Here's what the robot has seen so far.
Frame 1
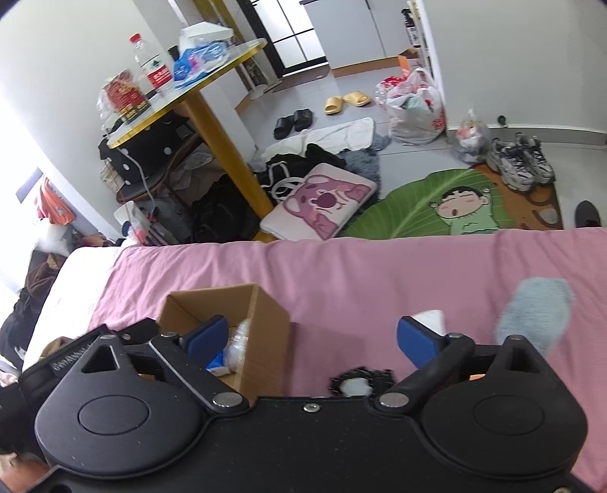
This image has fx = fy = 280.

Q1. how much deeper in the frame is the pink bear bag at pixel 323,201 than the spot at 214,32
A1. 21.0 in

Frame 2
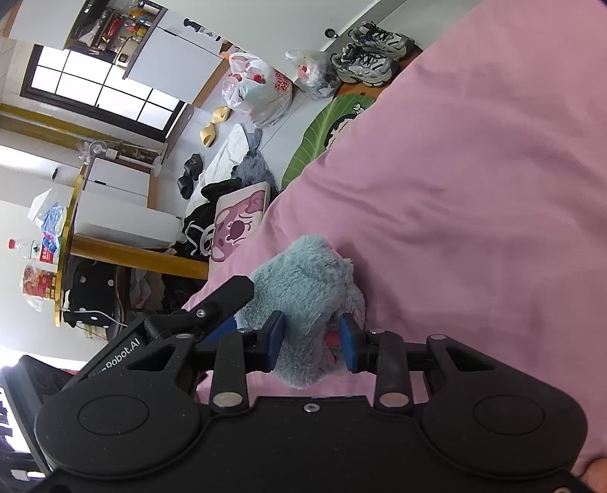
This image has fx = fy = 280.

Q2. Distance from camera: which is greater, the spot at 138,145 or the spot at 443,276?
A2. The spot at 138,145

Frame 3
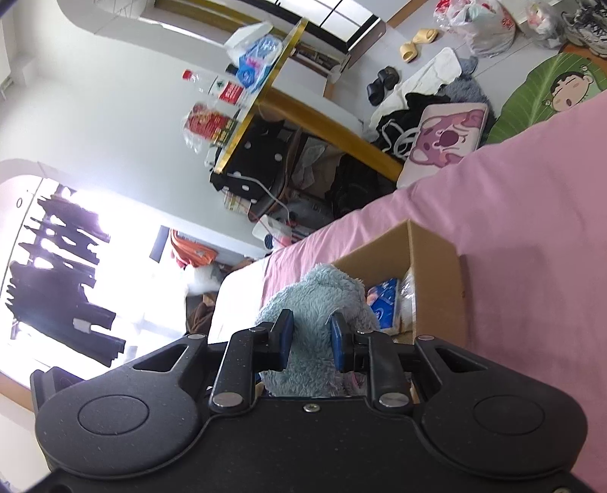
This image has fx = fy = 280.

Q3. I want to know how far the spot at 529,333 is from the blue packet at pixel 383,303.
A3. 7.1 in

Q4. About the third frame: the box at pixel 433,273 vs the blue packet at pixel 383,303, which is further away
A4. The blue packet

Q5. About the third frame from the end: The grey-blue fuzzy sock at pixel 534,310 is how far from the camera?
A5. 7.3 in

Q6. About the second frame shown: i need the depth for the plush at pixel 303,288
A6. 5.9 in

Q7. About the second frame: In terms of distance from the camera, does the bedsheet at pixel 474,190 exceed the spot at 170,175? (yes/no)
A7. No

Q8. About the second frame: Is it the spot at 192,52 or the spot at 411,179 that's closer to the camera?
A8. The spot at 411,179

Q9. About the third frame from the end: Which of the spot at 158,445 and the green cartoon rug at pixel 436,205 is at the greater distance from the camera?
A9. The green cartoon rug at pixel 436,205

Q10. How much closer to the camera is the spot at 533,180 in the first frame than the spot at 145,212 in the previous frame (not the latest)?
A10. 30.3 in

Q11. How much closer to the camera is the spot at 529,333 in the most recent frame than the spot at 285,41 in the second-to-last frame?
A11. 26.6 in

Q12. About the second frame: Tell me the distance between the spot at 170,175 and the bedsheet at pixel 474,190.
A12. 99.2 in

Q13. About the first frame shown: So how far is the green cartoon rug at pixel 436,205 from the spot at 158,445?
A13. 41.0 in

